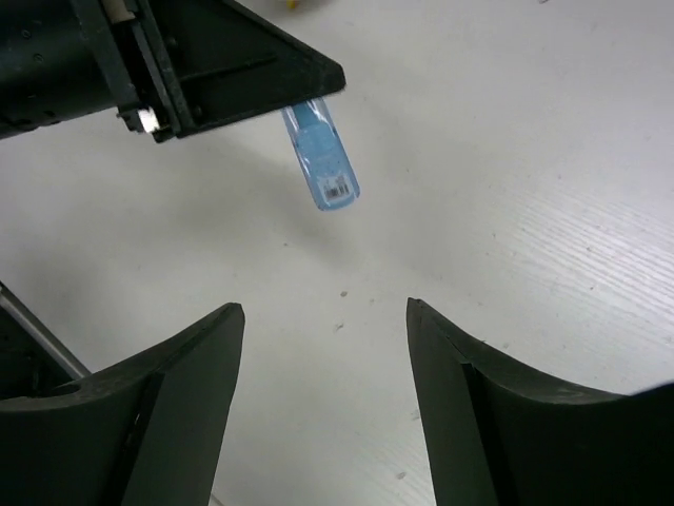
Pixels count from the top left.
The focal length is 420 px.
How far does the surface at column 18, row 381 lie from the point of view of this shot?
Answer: around 40.3 cm
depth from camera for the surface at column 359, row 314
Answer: around 33.8 cm
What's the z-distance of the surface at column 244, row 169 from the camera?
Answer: around 39.6 cm
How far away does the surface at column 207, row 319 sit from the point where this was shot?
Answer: around 12.2 cm
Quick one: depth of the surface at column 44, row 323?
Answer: around 44.6 cm
